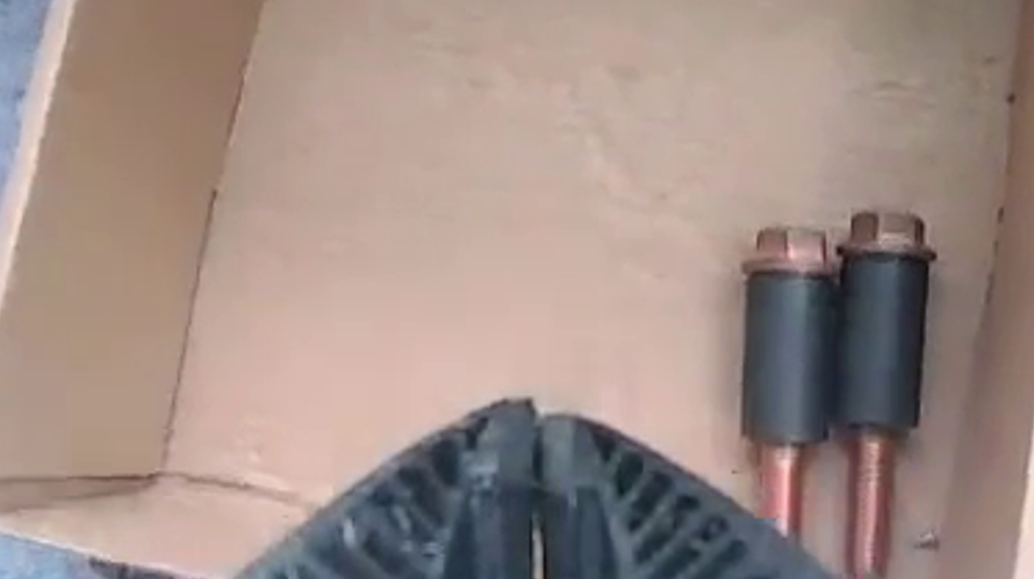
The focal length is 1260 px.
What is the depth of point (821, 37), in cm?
28.5
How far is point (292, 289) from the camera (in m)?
0.289
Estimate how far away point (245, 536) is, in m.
0.255
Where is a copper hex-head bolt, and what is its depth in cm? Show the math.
Pixel: (788, 270)
Edges: (744, 382), (833, 382)
Size in the image = 833 − 744 = 89 px
True size ≈ 1.8 cm
Depth = focal length × true size ÷ size in the image = 1260 × 1.8 ÷ 89 = 25.5 cm
